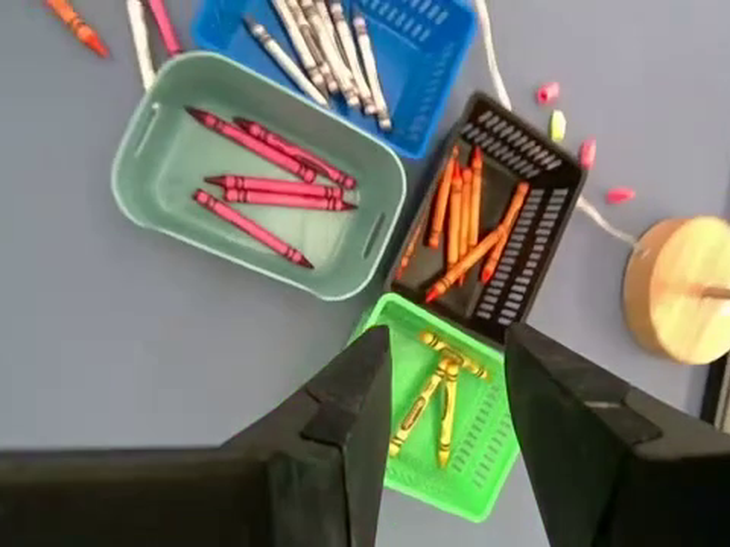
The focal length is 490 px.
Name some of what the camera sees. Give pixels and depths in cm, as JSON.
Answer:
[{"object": "teal tray", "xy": [166, 170], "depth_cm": 32.5}, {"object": "blue tray", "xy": [376, 32], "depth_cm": 36.3}, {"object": "black tray", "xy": [501, 213], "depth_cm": 40.4}, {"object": "green tray", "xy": [432, 412], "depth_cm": 39.4}]

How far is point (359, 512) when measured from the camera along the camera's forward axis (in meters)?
0.072

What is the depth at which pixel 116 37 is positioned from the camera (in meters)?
0.315

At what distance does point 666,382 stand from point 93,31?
555 mm

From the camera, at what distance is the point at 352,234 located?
0.358 m

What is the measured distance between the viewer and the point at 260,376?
1.162ft

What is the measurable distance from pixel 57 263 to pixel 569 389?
326 millimetres

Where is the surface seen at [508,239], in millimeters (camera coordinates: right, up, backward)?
(118, 28, -401)

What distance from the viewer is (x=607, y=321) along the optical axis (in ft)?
1.465

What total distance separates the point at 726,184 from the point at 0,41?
0.610 meters

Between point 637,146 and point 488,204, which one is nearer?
point 488,204

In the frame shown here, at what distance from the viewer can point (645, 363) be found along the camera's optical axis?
464 mm

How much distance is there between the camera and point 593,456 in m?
0.065

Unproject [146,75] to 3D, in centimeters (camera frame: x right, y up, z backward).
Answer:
(-13.3, 12.2, -31.4)

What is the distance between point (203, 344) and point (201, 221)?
8.2 centimetres

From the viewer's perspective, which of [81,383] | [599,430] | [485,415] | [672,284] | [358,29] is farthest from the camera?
[672,284]

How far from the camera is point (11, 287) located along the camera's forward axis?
308 millimetres

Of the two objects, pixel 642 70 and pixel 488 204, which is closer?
pixel 488 204
